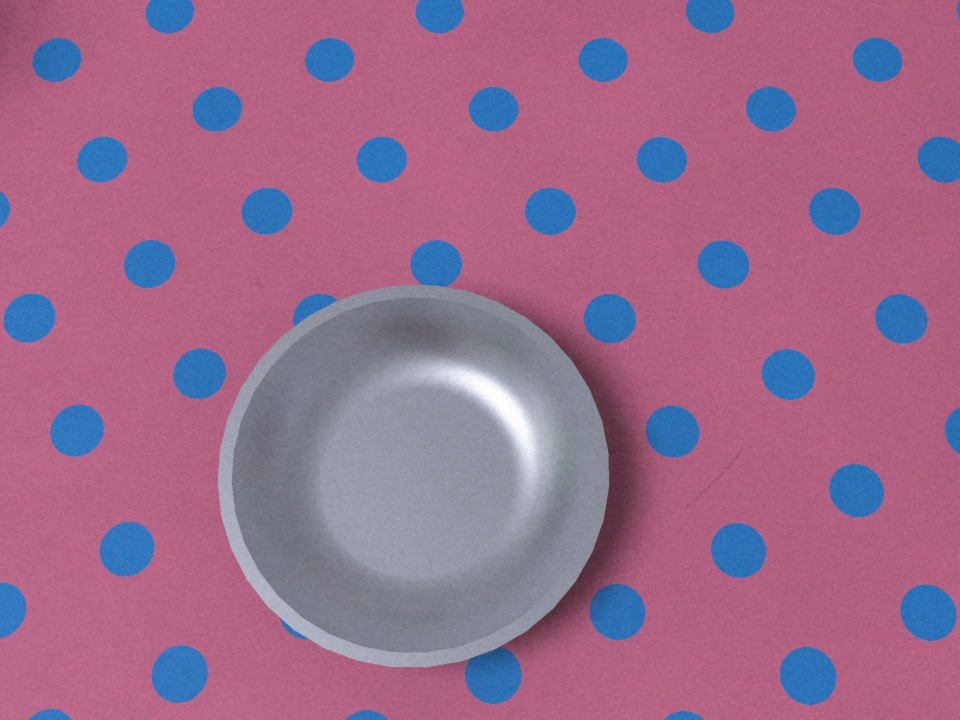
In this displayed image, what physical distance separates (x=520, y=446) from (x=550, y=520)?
1.9cm

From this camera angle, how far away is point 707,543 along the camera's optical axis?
310 mm

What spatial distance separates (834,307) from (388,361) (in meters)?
0.10

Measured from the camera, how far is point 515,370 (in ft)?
1.03

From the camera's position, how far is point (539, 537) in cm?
30.4

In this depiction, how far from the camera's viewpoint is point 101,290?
1.081ft

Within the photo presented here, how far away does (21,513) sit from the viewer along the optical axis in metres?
0.31

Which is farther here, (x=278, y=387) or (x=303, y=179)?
(x=303, y=179)

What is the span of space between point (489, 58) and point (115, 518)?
14.3cm

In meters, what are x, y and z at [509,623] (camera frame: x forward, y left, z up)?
(0.289, -0.006, -0.055)

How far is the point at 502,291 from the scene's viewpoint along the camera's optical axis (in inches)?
12.94

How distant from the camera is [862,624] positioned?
0.30 m

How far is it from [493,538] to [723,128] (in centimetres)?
11.7

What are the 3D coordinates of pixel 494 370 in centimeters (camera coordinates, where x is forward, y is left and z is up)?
(31.5, -0.3, -0.2)

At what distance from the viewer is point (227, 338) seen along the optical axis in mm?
326

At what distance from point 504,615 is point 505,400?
0.05 meters

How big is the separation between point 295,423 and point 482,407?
42mm

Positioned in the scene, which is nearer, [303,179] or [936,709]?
[936,709]

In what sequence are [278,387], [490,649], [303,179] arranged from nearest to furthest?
[490,649]
[278,387]
[303,179]

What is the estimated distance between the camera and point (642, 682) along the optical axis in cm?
30.1

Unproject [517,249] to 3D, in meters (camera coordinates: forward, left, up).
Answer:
(0.332, -0.009, 0.026)

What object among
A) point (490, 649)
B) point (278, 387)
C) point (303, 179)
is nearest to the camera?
point (490, 649)
